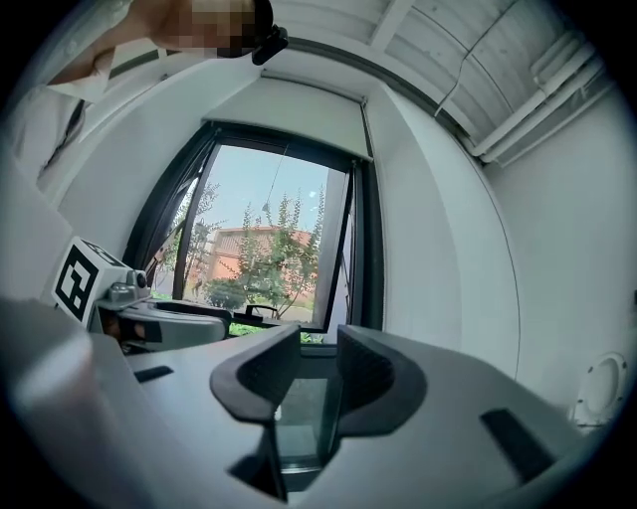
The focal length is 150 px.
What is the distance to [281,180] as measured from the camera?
63.3 centimetres

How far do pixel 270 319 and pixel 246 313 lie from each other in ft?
0.330

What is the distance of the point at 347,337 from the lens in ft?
0.307

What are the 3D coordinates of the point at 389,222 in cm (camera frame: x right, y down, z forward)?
(22.7, -9.5, 45.9)

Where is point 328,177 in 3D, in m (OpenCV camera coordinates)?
(0.044, -0.362, 0.689)

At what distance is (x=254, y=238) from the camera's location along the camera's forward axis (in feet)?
1.933

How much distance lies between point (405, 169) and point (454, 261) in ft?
1.084

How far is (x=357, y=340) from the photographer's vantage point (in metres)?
0.081

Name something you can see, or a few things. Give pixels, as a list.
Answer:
- window (269, 250)

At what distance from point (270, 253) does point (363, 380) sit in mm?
583

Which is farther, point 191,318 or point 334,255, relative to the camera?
point 334,255

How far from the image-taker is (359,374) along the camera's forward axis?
73 millimetres

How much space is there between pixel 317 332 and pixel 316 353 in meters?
0.260

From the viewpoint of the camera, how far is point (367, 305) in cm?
42.3

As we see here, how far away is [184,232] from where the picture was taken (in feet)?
1.612

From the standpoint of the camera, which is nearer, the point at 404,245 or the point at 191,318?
the point at 191,318

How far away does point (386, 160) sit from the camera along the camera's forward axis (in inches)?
20.22

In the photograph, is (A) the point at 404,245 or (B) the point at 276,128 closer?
(A) the point at 404,245
